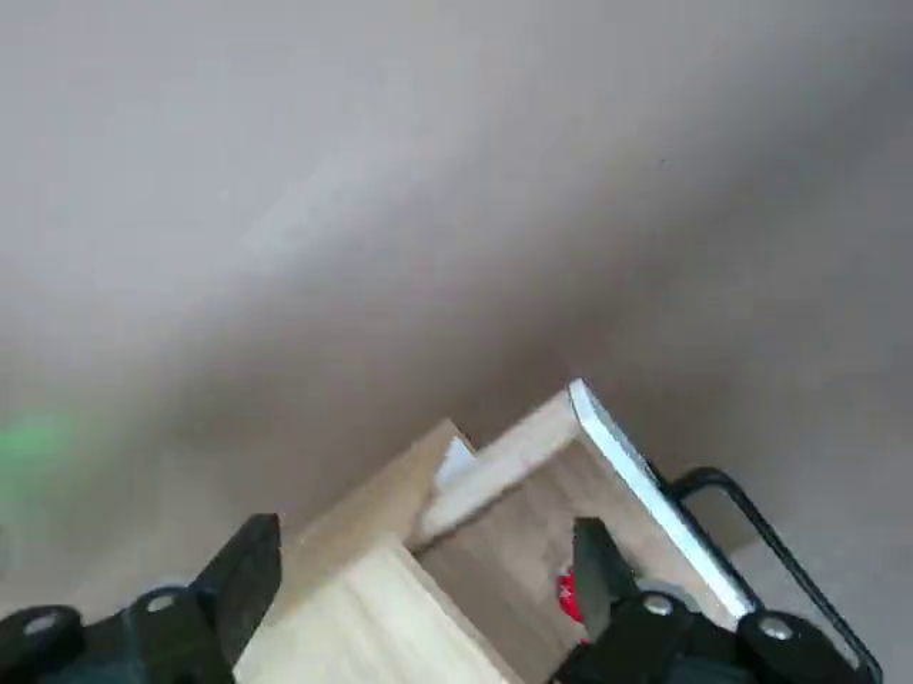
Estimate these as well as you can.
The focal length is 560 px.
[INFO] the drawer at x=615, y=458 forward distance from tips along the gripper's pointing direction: 12.6 centimetres.
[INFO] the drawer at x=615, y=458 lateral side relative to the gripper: Right.
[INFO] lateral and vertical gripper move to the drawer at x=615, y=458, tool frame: Right: 8.6 centimetres and down: 2.1 centimetres.
